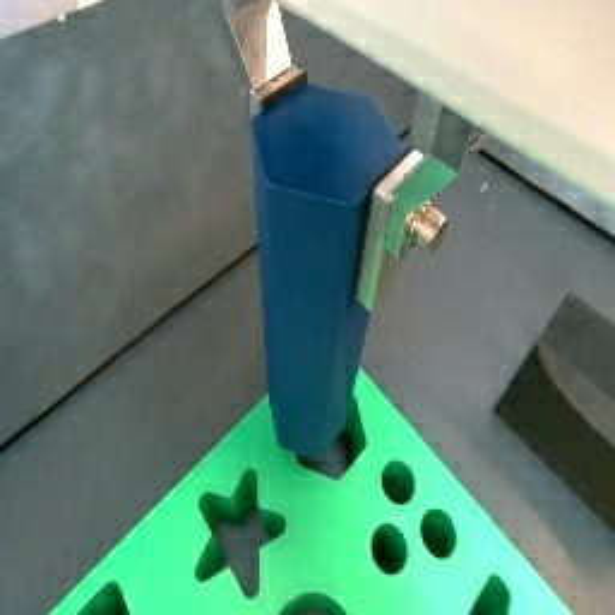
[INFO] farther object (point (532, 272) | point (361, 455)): Point (532, 272)
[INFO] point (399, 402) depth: 32.0 centimeters
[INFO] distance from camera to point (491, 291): 37.7 centimeters
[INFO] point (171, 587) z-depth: 21.3 centimeters
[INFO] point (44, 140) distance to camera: 30.6 centimeters
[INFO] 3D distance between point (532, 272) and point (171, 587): 39.0 centimeters
